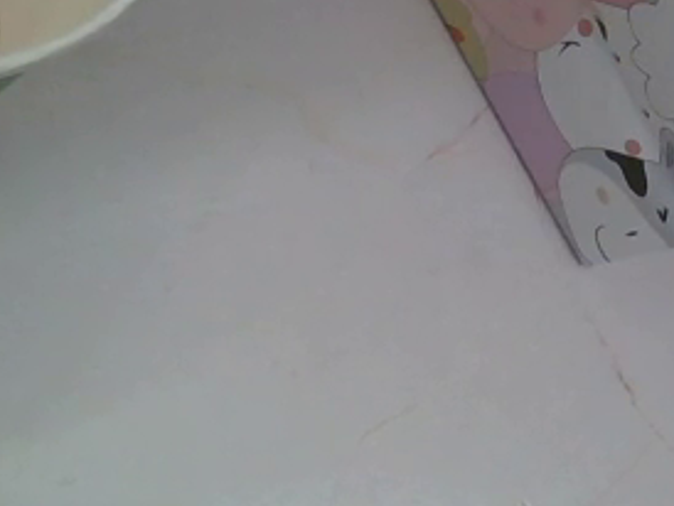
distance from camera to the spot at (672, 28) (inches)? No need to be exact.
10in.
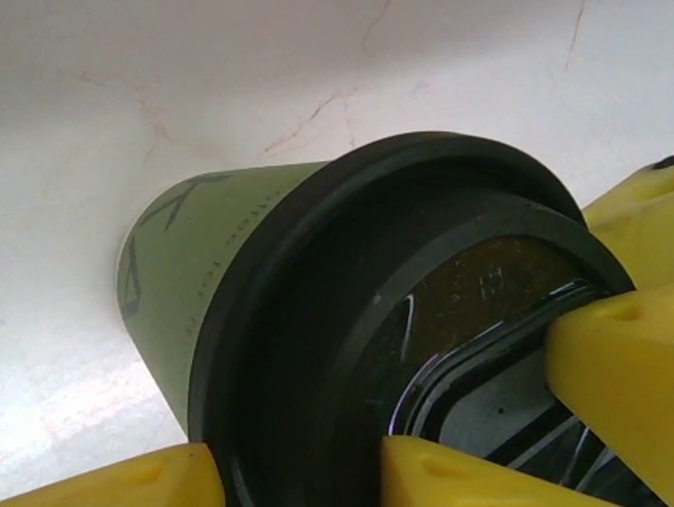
distance from camera to the lid seen at (322, 384) (inches)? No need to be exact.
3in.
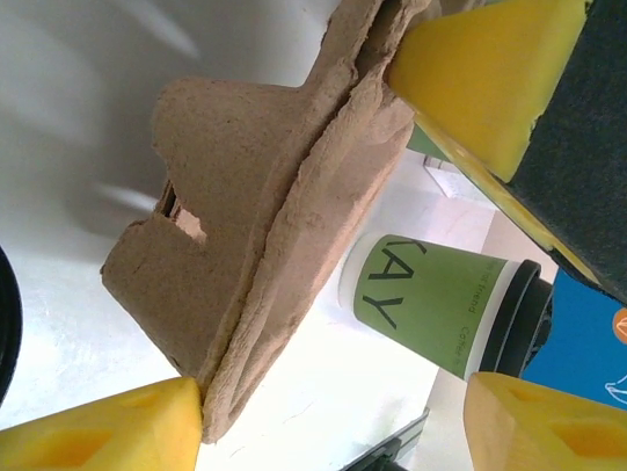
distance from camera to the green cup seen at (442, 303) (inches)? No need to be exact.
10in.
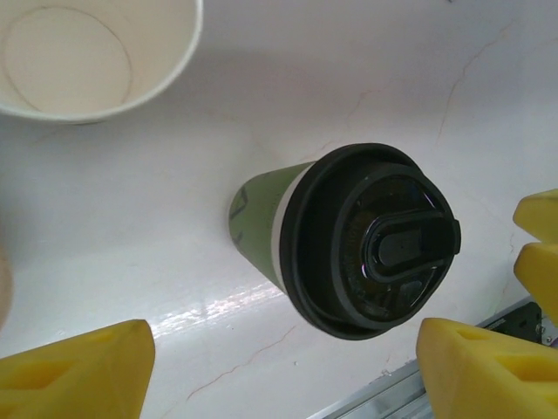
distance from camera to the spot at (320, 162) (inches)? No need to be exact.
6in.
